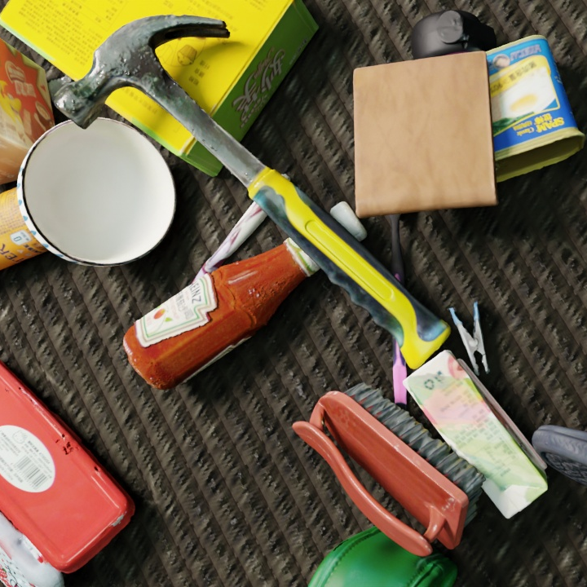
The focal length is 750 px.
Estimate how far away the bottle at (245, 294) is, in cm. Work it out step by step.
Opposite edges: (135, 369), (355, 215)
Physical size parallel to the image plane ≈ 21.2 cm
Size in pixels = √((355 − 135)² + (369 − 215)²) = 269 px
Depth = focal length × physical size / size in pixels = 750 × 21.2 / 269 = 59.1 cm
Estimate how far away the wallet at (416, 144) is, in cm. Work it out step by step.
Opposite edges: (424, 58), (424, 211)
Physical size parallel to the image plane ≈ 10.9 cm
Size in pixels = 211 − 58 = 153 px
Depth = focal length × physical size / size in pixels = 750 × 10.9 / 153 = 53.4 cm
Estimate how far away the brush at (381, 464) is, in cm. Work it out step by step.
Opposite edges: (311, 415), (460, 543)
Physical size parallel to the image plane ≈ 14.1 cm
Size in pixels = √((460 − 311)² + (543 − 415)²) = 196 px
Depth = focal length × physical size / size in pixels = 750 × 14.1 / 196 = 54.0 cm
